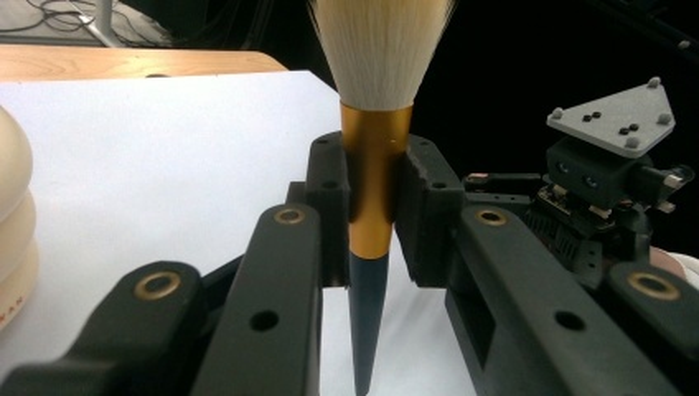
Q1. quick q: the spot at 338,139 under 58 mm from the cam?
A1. No.

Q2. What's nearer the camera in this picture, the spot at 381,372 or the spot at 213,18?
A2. spot at 381,372

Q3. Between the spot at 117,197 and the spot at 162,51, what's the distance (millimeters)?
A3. 319

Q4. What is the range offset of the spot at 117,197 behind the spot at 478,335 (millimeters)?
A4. 177

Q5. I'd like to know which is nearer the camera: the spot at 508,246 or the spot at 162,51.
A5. spot at 508,246

